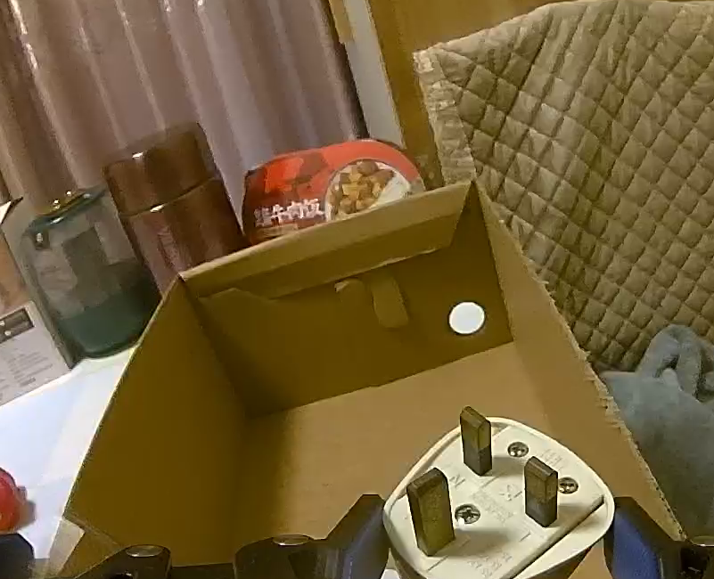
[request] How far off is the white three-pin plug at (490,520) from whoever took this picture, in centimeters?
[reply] 12.3 cm
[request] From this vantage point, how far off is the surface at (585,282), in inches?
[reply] 28.8 in
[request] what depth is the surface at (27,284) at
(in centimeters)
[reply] 66.1 cm
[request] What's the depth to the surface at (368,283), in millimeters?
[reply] 453 mm
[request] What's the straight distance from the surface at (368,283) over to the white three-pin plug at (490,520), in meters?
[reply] 0.334 m
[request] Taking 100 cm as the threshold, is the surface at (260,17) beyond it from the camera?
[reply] yes
